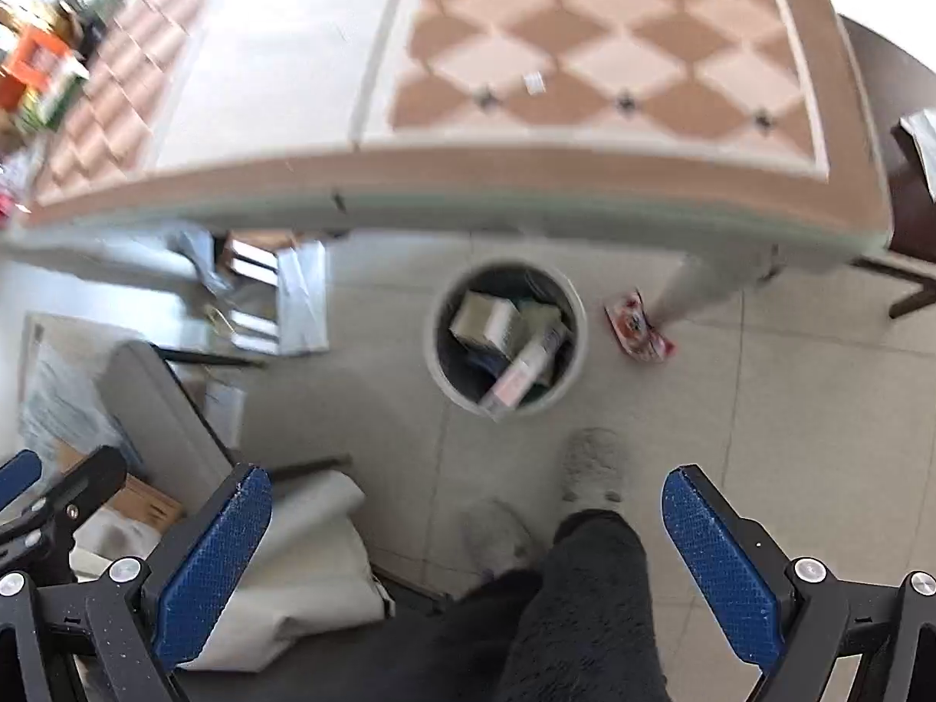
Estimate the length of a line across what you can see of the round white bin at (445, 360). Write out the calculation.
Real size ≈ 26.0 cm
Opposite edges: (495, 258), (516, 413)
Apparent size = √((516 - 495)² + (413 - 258)²) = 156 px
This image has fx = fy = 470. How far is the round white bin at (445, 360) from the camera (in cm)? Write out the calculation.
Distance from the camera = focal length × real size / apparent size = 470 × 26.0 / 156 = 78.3 cm
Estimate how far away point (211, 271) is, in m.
1.06
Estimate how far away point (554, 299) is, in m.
0.78
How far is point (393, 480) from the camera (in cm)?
103.5
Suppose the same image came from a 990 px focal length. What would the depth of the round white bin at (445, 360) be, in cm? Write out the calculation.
Distance from the camera = focal length × real size / apparent size = 990 × 26.0 / 156 = 165.0 cm
